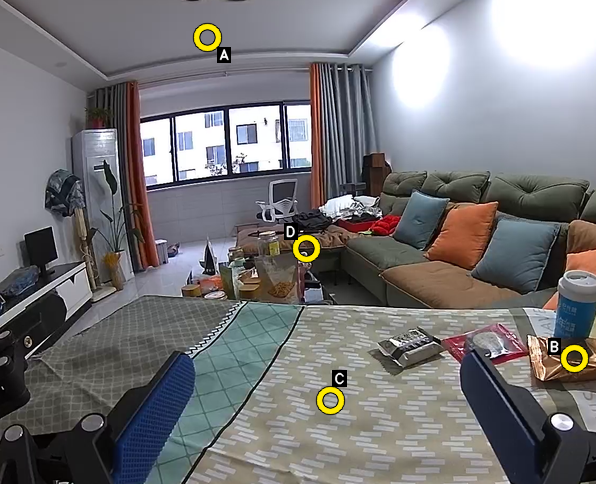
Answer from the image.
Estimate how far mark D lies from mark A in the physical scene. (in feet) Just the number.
7.4

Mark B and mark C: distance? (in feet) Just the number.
0.8

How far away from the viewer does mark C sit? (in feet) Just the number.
0.8

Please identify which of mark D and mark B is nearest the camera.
mark B

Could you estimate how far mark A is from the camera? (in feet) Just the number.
8.6

